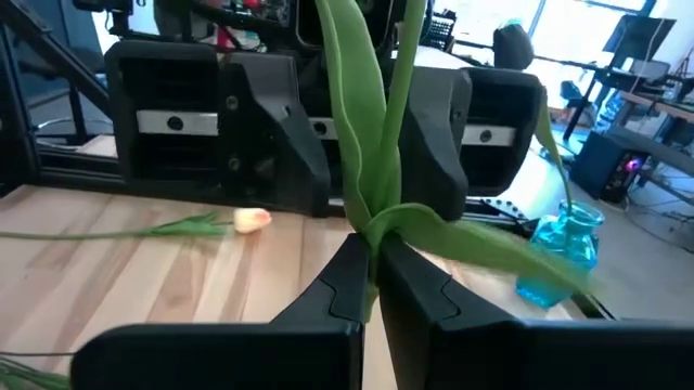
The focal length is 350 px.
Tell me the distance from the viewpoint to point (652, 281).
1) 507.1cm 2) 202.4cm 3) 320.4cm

2

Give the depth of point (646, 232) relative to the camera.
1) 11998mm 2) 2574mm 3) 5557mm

2

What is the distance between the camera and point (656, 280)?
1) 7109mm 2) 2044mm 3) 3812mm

2

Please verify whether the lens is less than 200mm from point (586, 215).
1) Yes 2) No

2

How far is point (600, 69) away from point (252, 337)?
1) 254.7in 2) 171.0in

2

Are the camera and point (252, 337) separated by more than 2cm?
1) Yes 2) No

1

